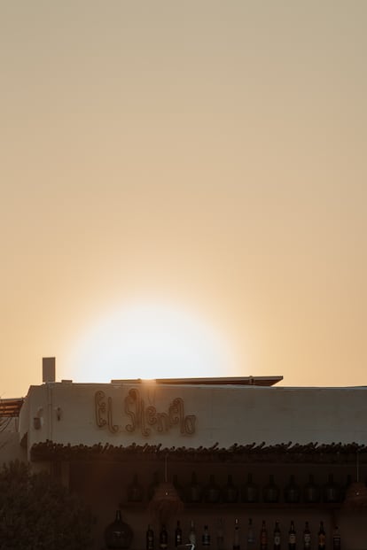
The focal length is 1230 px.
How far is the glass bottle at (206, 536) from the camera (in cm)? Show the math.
Opposite edges: (206, 525), (206, 549)
Real size ~ 42.2 cm
Size in pixels = 549 - 525 = 24 px
Depth = focal length * real size / size in pixels = 1230 * 42.2 / 24 = 2162.8 cm
